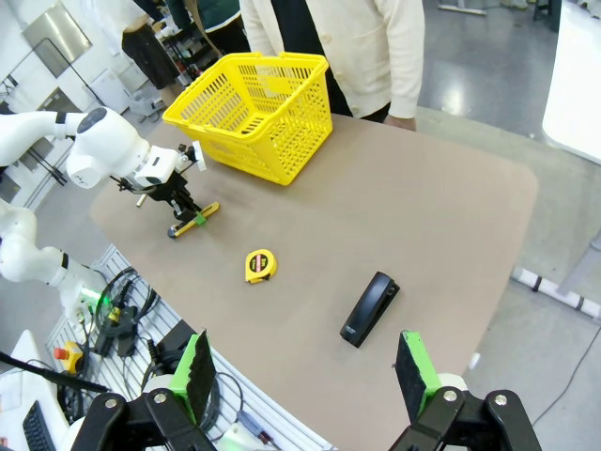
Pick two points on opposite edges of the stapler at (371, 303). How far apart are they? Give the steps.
True size ≈ 11.4 cm
Edge pixels: (346, 340), (390, 277)
Size in pixels = √((390 - 346)² + (340 - 277)²) = 77 px
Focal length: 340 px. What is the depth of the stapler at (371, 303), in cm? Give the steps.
Depth = focal length × true size / size in pixels = 340 × 11.4 / 77 = 50.3 cm
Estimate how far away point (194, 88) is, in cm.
77.3
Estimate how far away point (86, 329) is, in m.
0.886
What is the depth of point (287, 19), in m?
0.720
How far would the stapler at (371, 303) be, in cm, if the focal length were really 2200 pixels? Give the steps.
Depth = focal length × true size / size in pixels = 2200 × 11.4 / 77 = 325.7 cm
